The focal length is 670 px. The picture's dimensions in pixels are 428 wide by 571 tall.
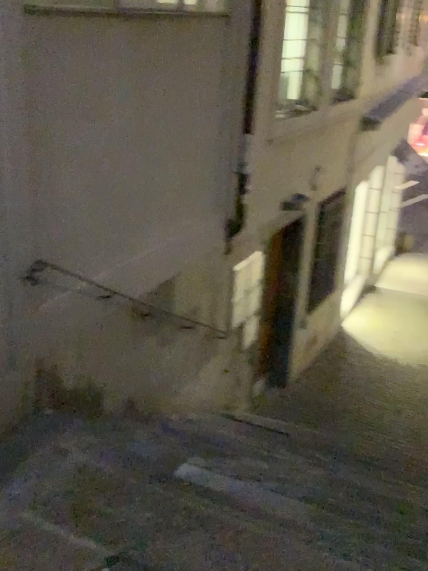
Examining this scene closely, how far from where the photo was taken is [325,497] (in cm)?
315

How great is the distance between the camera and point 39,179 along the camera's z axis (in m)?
3.20

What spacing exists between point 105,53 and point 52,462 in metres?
2.05

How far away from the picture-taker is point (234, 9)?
462 cm

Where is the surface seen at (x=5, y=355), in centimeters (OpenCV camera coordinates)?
(-102, 34, 326)

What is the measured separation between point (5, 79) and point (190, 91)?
171 cm

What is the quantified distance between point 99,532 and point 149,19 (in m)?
2.85

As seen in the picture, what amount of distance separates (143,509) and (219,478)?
95cm

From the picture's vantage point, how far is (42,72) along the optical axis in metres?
3.05

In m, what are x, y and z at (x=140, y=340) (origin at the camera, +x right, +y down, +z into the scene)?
(-0.49, 0.36, 4.41)

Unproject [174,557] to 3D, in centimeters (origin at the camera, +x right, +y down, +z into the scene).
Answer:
(-10, 72, 181)

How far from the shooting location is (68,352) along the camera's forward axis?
12.2ft

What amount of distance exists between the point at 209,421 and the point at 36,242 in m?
2.03

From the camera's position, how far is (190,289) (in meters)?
4.89

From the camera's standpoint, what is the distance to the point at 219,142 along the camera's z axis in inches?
193

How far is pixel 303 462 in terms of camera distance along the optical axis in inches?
160

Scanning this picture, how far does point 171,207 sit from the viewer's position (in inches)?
176
